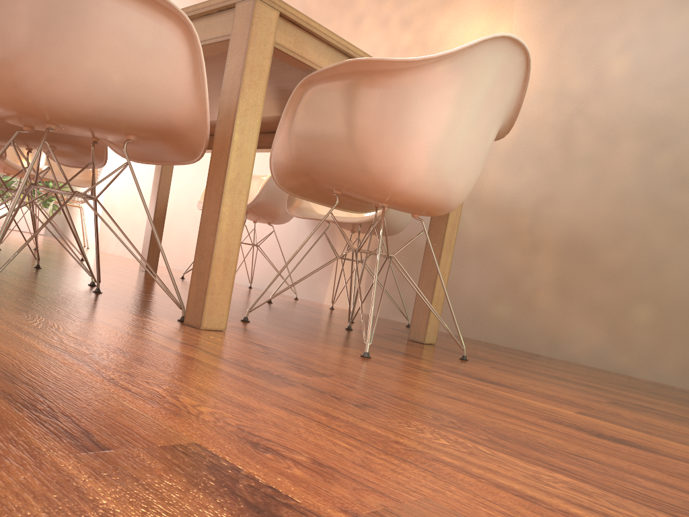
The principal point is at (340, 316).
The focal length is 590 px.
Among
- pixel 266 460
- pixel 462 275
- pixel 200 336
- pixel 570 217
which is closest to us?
pixel 266 460

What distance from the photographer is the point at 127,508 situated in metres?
0.42

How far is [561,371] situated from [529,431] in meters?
1.20

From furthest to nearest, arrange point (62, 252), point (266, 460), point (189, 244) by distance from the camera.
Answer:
point (189, 244)
point (62, 252)
point (266, 460)

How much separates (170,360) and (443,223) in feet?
4.45

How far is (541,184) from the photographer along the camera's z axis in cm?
269

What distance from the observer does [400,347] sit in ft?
6.09

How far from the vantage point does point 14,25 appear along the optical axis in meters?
1.20

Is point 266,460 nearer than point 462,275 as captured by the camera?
Yes

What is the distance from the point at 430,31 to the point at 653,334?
194 cm

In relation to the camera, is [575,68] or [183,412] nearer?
[183,412]

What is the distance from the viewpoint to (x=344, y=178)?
5.38 feet

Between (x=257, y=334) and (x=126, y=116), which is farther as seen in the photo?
(x=257, y=334)

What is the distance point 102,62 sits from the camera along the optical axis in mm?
1267

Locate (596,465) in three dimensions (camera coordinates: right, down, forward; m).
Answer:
(0.35, 0.20, 0.80)

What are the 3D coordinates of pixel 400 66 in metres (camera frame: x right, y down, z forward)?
(0.15, -0.60, 1.44)

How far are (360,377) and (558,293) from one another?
172 cm

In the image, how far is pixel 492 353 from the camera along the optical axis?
2269mm

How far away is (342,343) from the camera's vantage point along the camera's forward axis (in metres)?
1.68

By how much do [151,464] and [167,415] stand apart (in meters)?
0.16

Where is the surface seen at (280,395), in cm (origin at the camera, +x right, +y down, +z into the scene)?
(-9, 12, 88)

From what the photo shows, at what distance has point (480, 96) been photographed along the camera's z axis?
1545 mm

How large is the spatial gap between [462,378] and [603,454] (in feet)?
1.80
